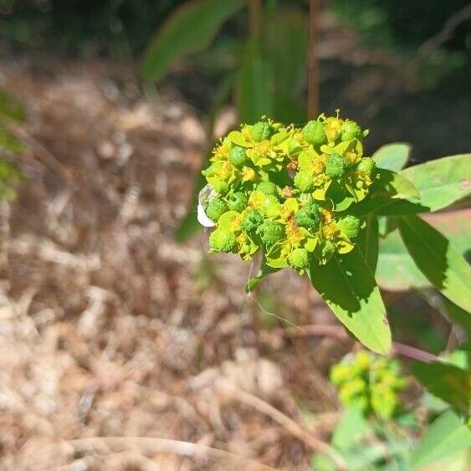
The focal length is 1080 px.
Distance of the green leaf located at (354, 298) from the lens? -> 26.4 centimetres
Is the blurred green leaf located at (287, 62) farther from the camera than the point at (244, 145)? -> Yes
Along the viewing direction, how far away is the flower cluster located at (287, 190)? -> 26.3 centimetres
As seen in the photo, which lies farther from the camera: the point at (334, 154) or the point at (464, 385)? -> The point at (464, 385)
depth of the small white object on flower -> 28.0 centimetres
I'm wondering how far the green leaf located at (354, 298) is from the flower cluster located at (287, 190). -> 3.1 centimetres
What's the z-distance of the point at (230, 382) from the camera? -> 47.9 centimetres
